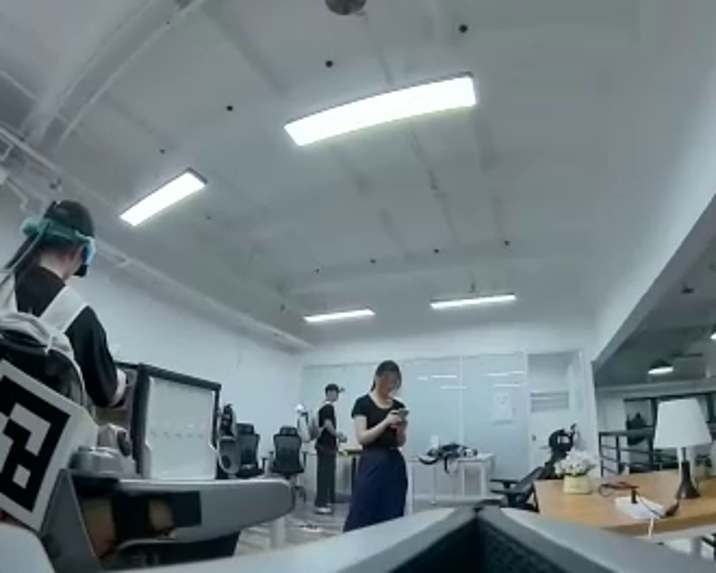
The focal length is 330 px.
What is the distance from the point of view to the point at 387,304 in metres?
6.149

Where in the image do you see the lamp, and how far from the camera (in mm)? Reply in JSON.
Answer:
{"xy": [680, 426], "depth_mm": 648}

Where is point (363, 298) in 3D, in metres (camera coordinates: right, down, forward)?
(0.093, 0.218, 6.253)

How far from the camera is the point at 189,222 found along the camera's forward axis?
4891 mm

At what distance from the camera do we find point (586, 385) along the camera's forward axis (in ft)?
12.874

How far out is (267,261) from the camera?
572.9 cm

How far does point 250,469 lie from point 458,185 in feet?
16.628

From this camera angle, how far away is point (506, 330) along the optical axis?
16.012 ft

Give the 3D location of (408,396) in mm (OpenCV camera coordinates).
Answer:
(775, 1793, 5176)

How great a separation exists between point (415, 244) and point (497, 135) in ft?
6.964

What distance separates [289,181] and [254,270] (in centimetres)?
239.2

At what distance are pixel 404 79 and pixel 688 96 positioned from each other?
2137 millimetres

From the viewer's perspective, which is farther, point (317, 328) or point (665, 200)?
point (317, 328)

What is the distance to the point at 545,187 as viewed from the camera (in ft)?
10.945

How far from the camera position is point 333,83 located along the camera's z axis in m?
2.775

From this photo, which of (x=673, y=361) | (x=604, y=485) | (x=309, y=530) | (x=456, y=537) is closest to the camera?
(x=456, y=537)

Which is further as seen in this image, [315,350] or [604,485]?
[315,350]

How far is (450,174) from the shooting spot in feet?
11.648
